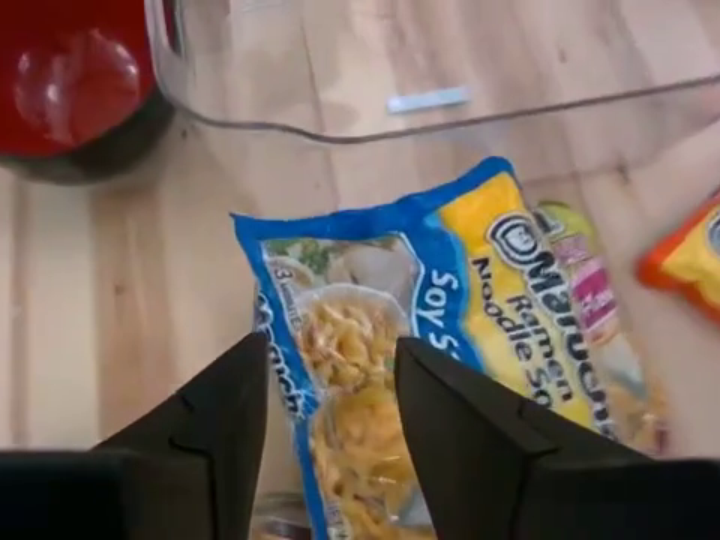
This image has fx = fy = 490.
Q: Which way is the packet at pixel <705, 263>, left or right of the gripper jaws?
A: right
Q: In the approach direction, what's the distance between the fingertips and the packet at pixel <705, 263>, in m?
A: 0.107 meters
